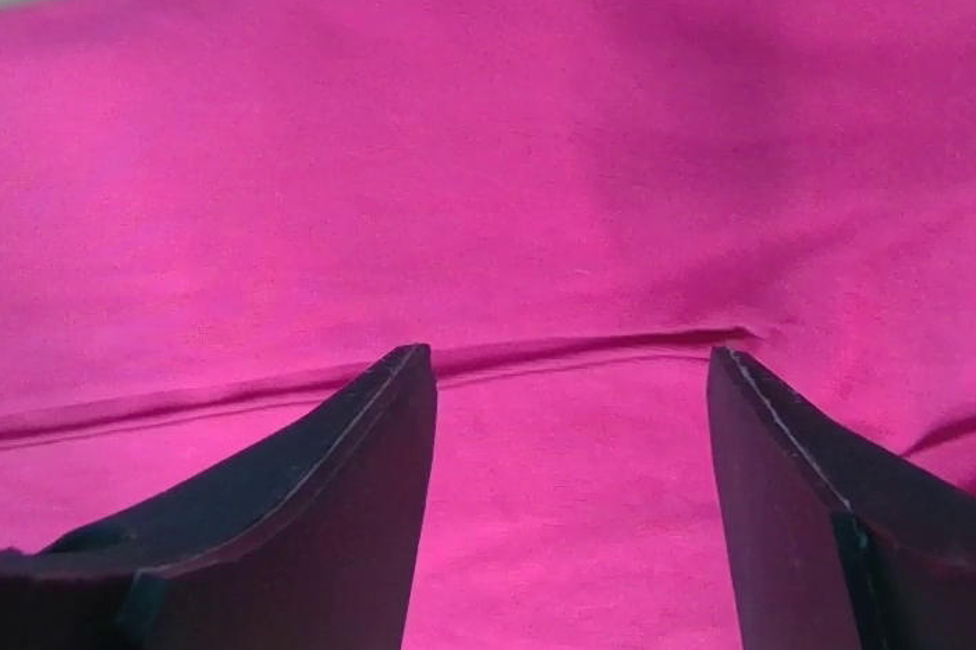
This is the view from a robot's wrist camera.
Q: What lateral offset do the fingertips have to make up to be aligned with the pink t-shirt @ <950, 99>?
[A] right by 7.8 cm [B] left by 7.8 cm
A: [A] right by 7.8 cm
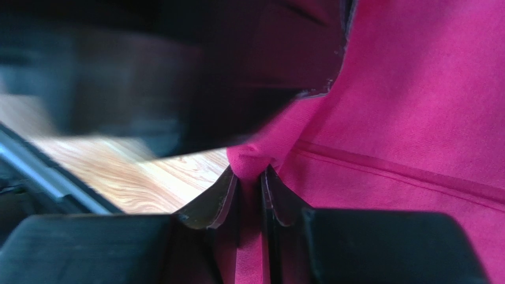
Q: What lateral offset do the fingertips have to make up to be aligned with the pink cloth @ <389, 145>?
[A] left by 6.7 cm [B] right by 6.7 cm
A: [B] right by 6.7 cm
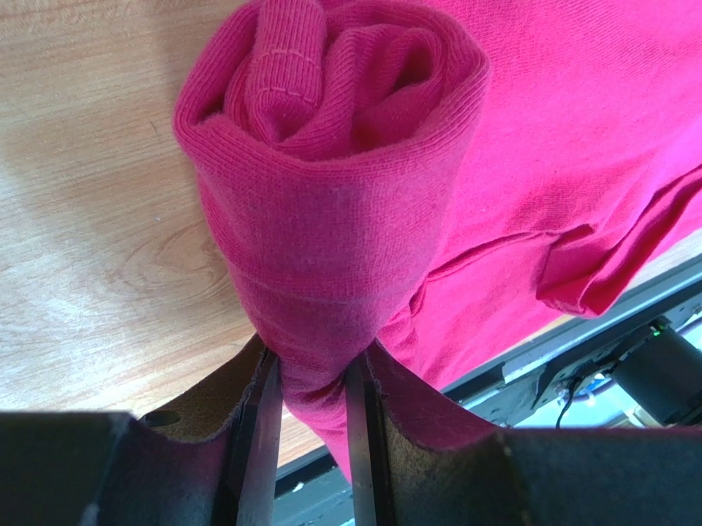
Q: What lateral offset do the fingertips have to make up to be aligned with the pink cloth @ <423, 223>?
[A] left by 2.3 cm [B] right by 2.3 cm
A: [B] right by 2.3 cm
